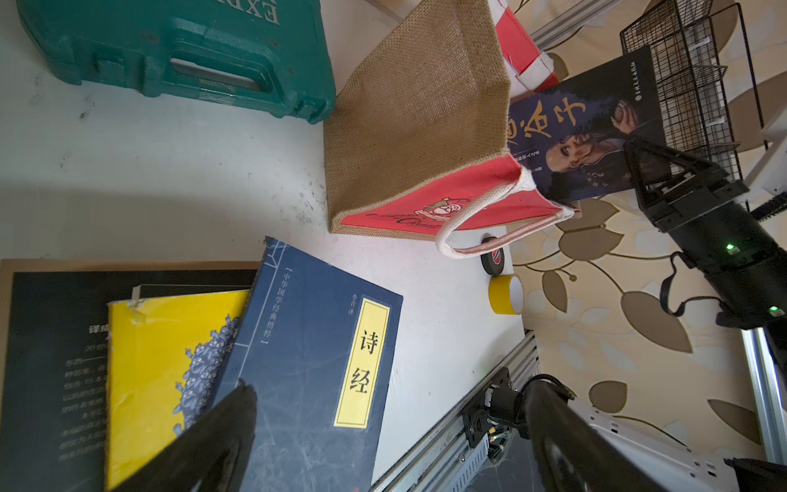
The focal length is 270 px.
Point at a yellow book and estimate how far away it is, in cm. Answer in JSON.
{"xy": [170, 335], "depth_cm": 15.0}
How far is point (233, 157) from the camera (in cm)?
29.9
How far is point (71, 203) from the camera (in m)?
0.21
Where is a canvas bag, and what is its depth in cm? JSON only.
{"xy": [424, 175], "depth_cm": 27.1}
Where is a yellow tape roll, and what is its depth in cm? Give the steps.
Location: (506, 296)
Edge pixels: (488, 294), (523, 294)
Apparent size = 523 - 488 = 35 px
Real size ≈ 8.4 cm
Distance = focal length * real size / apparent size = 270 * 8.4 / 35 = 64.8 cm
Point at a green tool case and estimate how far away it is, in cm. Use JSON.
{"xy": [228, 52], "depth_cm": 26.8}
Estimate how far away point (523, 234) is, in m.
0.35
